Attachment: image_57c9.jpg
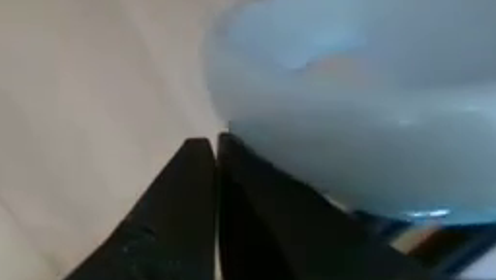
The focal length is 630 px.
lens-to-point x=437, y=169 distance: 3.6 inches.
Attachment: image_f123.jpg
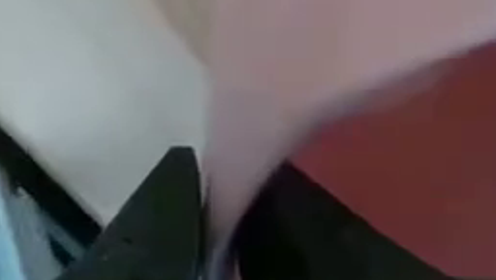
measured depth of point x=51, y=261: 8.5 inches.
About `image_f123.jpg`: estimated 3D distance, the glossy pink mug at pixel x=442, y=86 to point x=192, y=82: 2.7 inches.
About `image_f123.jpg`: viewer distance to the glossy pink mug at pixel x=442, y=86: 6.3 inches.
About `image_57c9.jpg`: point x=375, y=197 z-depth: 3.7 inches.
